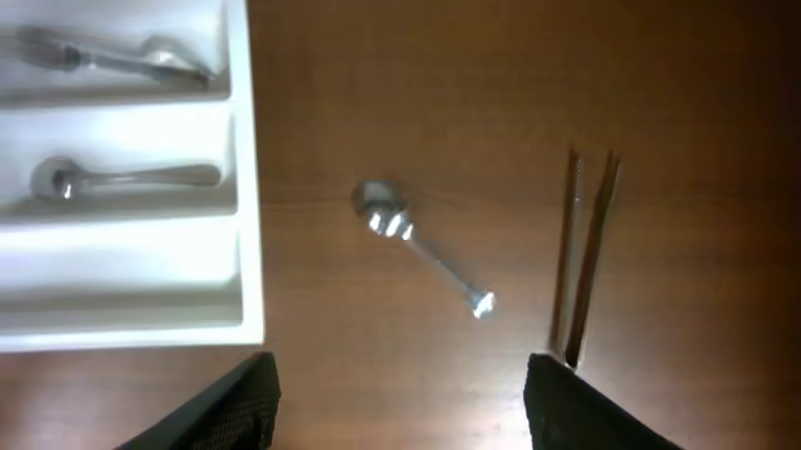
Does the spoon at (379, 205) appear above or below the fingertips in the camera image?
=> above
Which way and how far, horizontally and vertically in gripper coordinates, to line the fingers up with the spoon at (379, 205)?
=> left: 2.0 centimeters, down: 8.5 centimeters
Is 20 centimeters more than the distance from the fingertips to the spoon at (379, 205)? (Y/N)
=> N
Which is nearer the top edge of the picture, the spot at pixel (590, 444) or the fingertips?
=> the fingertips
